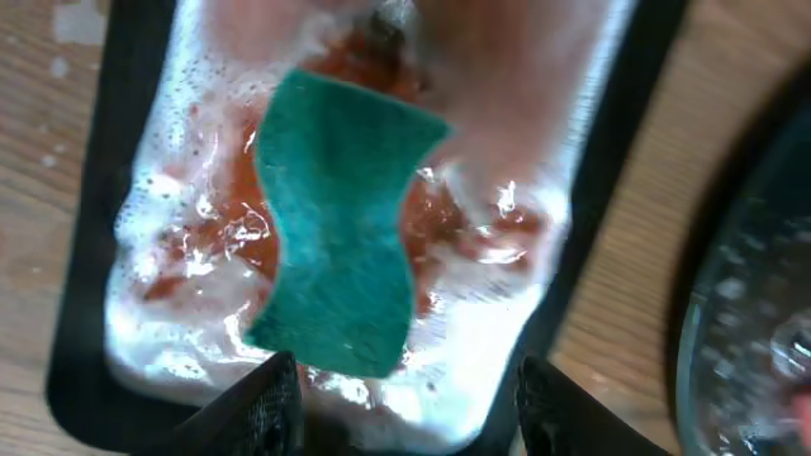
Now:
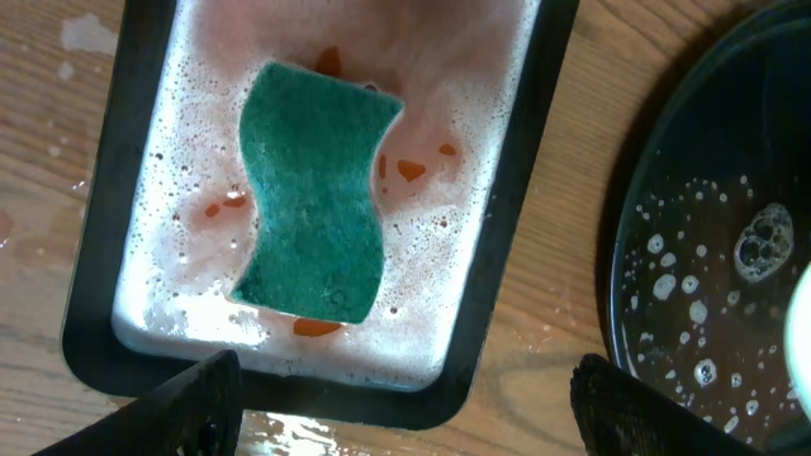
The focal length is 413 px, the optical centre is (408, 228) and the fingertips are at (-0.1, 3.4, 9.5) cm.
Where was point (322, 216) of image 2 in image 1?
[348, 257]
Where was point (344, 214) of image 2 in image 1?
[371, 253]
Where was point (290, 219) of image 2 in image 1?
[312, 257]
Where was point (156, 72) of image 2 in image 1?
[155, 74]
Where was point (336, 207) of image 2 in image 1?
[363, 246]
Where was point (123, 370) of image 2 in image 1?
[120, 410]
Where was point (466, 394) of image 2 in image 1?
out of view
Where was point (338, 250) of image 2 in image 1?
[365, 296]
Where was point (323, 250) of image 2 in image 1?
[348, 297]
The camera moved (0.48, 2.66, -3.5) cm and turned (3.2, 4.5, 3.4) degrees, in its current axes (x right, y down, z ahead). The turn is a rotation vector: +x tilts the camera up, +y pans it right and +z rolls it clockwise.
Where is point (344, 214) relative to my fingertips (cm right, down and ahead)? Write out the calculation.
In image 1: (371, 253)
Lens distortion: small
With the camera's turn undone = (371, 253) rotated by (-3.2, -4.5, -3.4) degrees = (340, 280)
Disparity in y = 280 - 214 = 66 px
Pixels from centre = 280 - 228 = 52 px
Depth = (focal length × move down - pixels from centre × move ahead) / disparity = (413 × 2.66 - 52 × (-3.5)) / 66 = (1098.58 - (-182)) / 66 = 1280.58 / 66 = 19.4 cm
Right of the camera = (x - centre x) × depth / focal length = (344 - 408) × 19.4 / 413 = -3.0 cm
Down from the camera = (y - centre y) × depth / focal length = (214 - 228) × 19.4 / 413 = -0.7 cm
From the fingertips = (right, down, depth) - fingertips = (-3.0, -0.7, 19.4) - (-0.1, 3.4, 9.5) = (-2.9, -4.1, 9.9) cm
Between the fingers? no
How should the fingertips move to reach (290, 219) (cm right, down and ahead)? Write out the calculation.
In image 1: (312, 257)
Lens distortion: small
With the camera's turn undone = (312, 257) rotated by (-3.2, -4.5, -3.4) degrees = (279, 288)
Disparity in y = 288 - 219 = 69 px
Pixels from centre = 288 - 228 = 60 px
Depth = (focal length × move down - pixels from centre × move ahead) / disparity = (413 × 2.66 - 60 × (-3.5)) / 69 = (1098.58 - (-210)) / 69 = 1308.58 / 69 = 19.0 cm
Right of the camera = (x - centre x) × depth / focal length = (290 - 408) × 19.0 / 413 = -5.4 cm
Down from the camera = (y - centre y) × depth / focal length = (219 - 228) × 19.0 / 413 = -0.4 cm
From the fingertips = (right, down, depth) - fingertips = (-5.4, -0.4, 19.0) - (-0.1, 3.4, 9.5) = (-5.3, -3.8, 9.5) cm
Between the fingers? no
